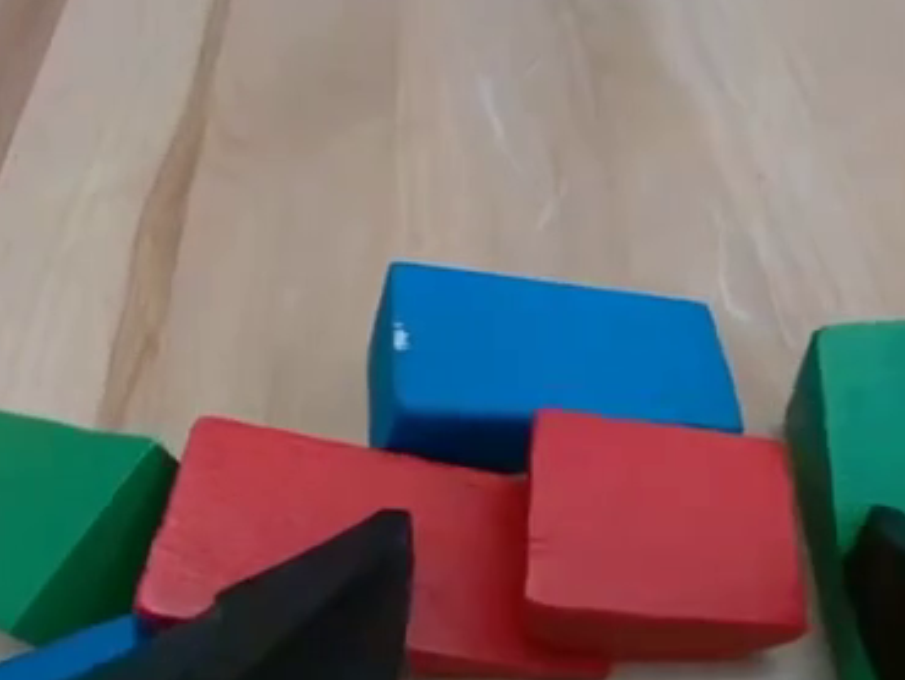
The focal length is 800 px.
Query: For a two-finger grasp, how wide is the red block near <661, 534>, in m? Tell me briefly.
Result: 0.037 m
